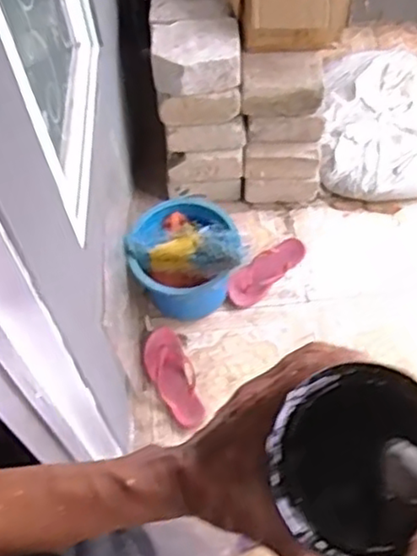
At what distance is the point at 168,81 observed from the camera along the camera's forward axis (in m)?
1.450

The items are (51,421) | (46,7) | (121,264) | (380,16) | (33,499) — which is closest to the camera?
(33,499)

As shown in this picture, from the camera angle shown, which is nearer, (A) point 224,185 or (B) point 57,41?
(B) point 57,41

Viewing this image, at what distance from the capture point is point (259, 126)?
156.3cm

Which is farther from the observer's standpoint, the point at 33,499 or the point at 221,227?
the point at 221,227

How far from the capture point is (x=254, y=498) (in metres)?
0.420

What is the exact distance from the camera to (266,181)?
1.692 m

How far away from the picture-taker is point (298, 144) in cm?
162.1

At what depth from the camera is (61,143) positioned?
3.366 feet

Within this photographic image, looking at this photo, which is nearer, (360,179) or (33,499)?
(33,499)

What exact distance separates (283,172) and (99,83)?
22.79 inches

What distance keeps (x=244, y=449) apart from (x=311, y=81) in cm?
120.1

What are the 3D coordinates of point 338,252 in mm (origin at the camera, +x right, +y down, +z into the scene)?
(340, -70, 1705)

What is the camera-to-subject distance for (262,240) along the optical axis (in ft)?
5.595

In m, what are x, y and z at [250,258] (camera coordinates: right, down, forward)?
(0.107, -0.054, 1.674)

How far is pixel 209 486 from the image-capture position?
0.437 meters

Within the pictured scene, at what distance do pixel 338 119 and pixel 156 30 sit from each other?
0.589 meters

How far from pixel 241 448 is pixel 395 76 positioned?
1.639 m

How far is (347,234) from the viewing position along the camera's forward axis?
5.666 feet

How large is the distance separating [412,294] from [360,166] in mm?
356

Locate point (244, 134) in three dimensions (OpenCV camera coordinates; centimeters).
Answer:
(8.8, -35.2, 157.3)

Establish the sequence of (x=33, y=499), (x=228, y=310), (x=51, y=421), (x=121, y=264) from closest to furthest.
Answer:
(x=33, y=499) → (x=51, y=421) → (x=121, y=264) → (x=228, y=310)

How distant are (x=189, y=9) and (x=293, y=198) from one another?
55.8cm
